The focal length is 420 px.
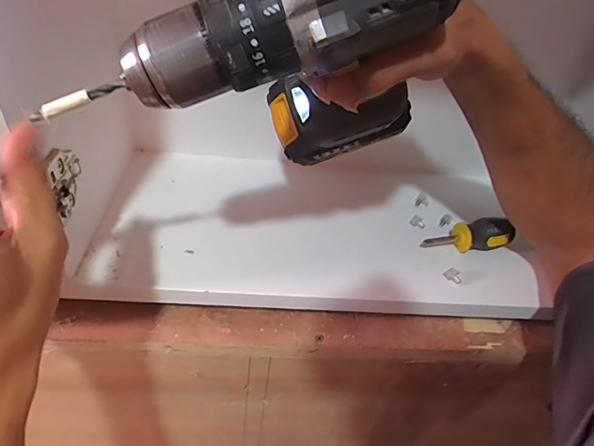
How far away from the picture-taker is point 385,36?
0.641ft

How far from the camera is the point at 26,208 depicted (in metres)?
0.203

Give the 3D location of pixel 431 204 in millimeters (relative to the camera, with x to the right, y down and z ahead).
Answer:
(154, -21, 478)

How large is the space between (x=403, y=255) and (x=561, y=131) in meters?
0.171

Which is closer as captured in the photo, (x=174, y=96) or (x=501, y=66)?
(x=174, y=96)

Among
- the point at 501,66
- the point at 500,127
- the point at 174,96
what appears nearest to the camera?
the point at 174,96

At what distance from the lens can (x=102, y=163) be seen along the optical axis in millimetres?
465

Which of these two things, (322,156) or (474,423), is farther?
(474,423)

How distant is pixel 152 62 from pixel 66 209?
18.2 centimetres

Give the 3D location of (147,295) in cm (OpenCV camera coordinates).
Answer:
(-12.8, 6.2, 35.7)

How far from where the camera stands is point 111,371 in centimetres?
38.7

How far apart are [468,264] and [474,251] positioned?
0.92 inches

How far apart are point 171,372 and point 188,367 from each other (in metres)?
0.019

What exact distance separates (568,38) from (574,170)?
0.357 m

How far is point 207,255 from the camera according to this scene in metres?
0.388

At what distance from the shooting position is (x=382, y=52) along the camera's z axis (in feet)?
0.684

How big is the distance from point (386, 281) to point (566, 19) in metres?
0.431

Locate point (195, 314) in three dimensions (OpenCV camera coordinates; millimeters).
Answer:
(-93, 85, 383)

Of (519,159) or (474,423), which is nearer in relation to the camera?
(519,159)

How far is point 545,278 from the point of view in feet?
1.318

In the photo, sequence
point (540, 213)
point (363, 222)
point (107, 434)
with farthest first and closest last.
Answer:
point (107, 434)
point (363, 222)
point (540, 213)

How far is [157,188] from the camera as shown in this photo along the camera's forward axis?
45.2cm

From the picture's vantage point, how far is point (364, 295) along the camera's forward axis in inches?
14.60
